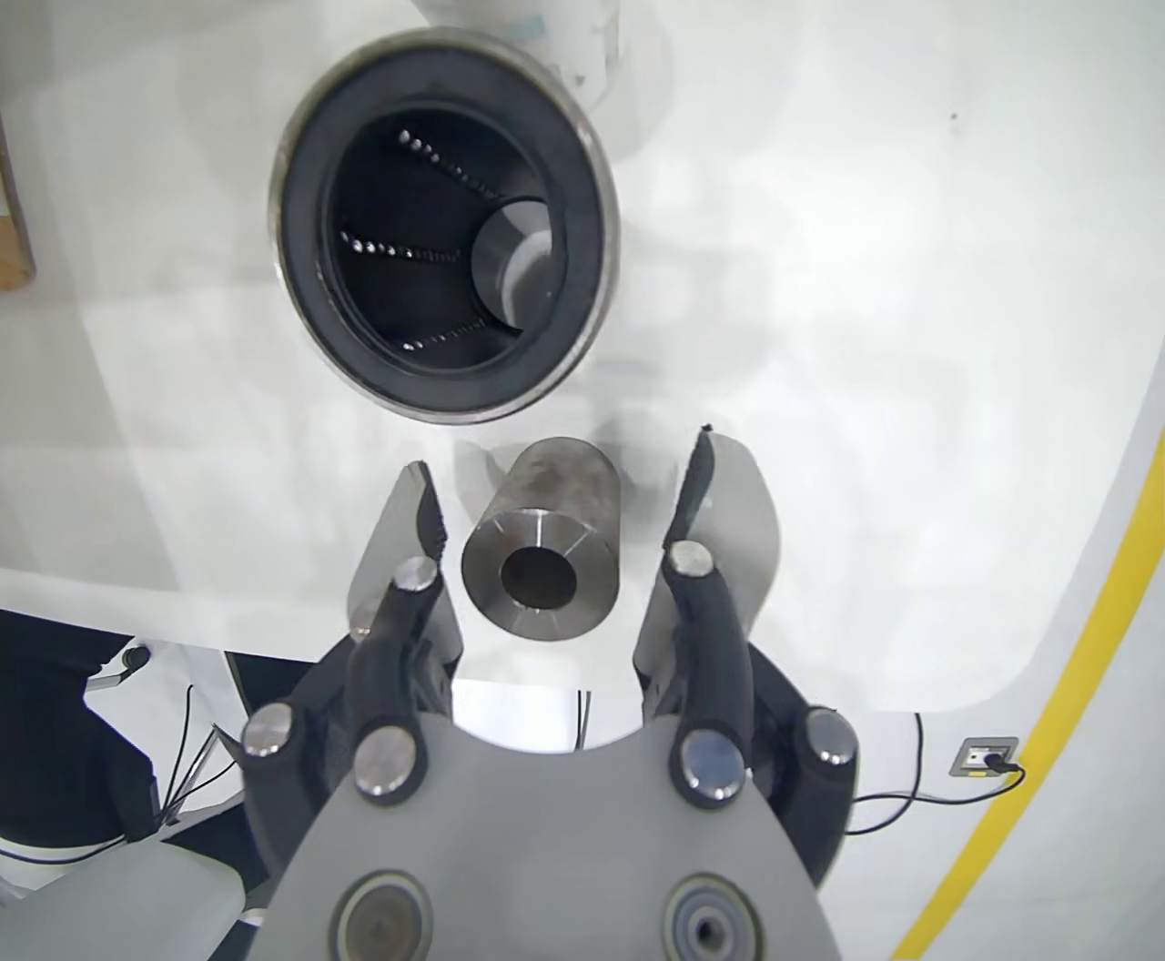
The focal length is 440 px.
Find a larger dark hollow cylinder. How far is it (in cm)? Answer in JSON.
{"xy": [441, 227], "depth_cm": 10.2}
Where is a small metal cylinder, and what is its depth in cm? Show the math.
Location: (543, 565)
Edge pixels: (470, 537), (618, 540)
Apparent size = √((618 - 470)² + (540 - 537)²) = 148 px
Actual size ≈ 3.4 cm
Depth = focal length × actual size / apparent size = 440 × 3.4 / 148 = 10.1 cm
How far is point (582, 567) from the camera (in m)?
0.099
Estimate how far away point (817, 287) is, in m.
0.114
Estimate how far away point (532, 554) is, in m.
0.101
